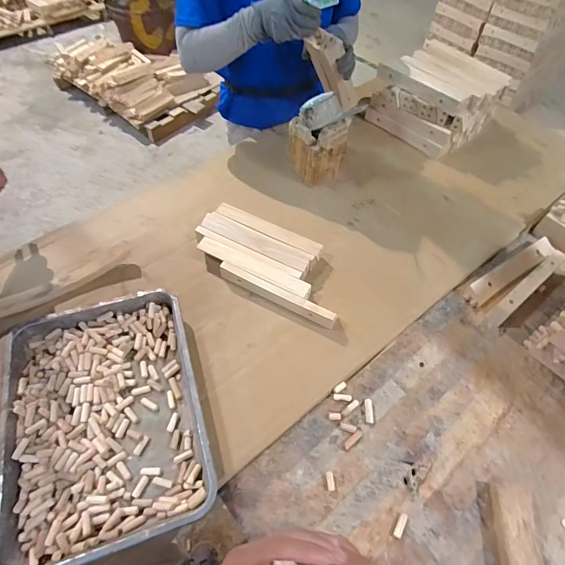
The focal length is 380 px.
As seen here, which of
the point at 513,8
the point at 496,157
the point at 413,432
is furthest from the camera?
the point at 513,8

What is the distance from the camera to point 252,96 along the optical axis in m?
1.049

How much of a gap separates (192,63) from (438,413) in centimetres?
88.9

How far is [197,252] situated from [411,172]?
0.597 metres

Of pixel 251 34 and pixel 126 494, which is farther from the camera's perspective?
pixel 251 34

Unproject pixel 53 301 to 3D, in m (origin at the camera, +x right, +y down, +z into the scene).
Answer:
(-0.442, 0.037, 0.731)

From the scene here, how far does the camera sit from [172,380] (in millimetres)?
658

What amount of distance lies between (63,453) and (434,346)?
0.651 metres

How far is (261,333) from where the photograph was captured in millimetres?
725

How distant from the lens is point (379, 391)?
0.665 meters

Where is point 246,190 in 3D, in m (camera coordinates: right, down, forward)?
(-0.087, -0.225, 0.930)

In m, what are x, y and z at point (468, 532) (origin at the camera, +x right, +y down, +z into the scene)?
(0.270, 0.362, 0.550)

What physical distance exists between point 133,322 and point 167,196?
1.133 feet

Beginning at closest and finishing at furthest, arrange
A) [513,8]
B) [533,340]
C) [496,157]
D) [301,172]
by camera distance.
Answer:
[533,340], [301,172], [496,157], [513,8]

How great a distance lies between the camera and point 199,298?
766 mm

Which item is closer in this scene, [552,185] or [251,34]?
[251,34]

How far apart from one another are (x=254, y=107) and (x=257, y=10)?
32.1cm

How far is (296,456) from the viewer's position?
23.91 inches

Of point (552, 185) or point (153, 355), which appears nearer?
point (153, 355)

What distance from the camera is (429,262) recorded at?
83.1 centimetres

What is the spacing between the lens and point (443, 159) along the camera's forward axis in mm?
1040

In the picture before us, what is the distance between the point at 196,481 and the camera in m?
0.564

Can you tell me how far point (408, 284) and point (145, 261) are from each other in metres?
0.562
